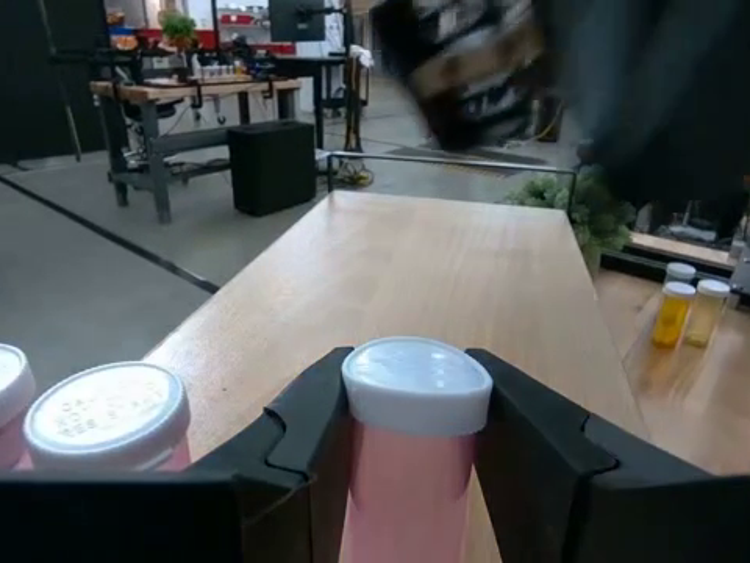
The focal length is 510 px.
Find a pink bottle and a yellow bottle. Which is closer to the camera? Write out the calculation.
Pink bottle: pixel (419, 385), depth ≈ 8.3 cm
Yellow bottle: pixel (678, 291), depth ≈ 47.8 cm
Depths: 8.3 < 47.8
Answer: pink bottle
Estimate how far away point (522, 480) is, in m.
0.073
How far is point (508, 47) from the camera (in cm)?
14.6
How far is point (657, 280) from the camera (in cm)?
63.9
